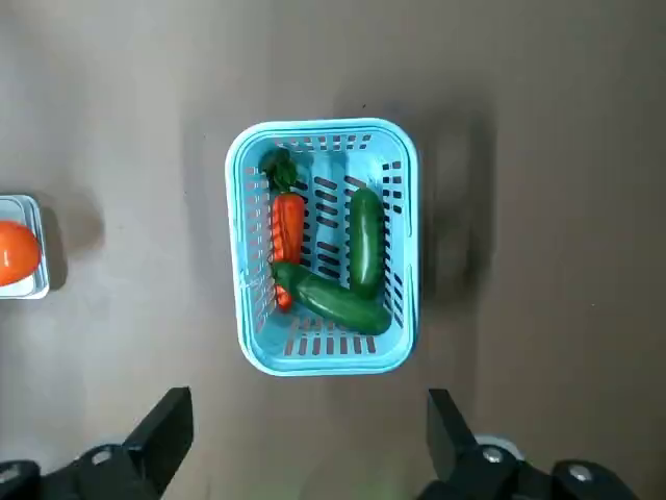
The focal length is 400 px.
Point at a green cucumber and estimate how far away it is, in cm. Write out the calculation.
Position in the image: (319, 294)
Opposite edges: (272, 272), (387, 328)
Size in pixels = √((387 − 272)² + (328 − 272)²) = 128 px
Real size ≈ 16.5 cm
Distance from the camera = focal length × real size / size in pixels = 400 × 16.5 / 128 = 51.6 cm
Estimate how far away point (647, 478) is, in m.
0.646
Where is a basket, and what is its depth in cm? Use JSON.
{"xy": [340, 155], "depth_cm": 55.6}
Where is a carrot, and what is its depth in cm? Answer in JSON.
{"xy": [287, 214], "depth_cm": 53.2}
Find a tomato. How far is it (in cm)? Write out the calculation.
Position in the image: (19, 245)
Opposite edges: (20, 224), (20, 279)
Size in pixels = 279 − 224 = 55 px
Real size ≈ 7.0 cm
Distance from the camera = focal length × real size / size in pixels = 400 × 7.0 / 55 = 50.9 cm
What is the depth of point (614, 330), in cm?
60.3
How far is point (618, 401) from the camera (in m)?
0.623
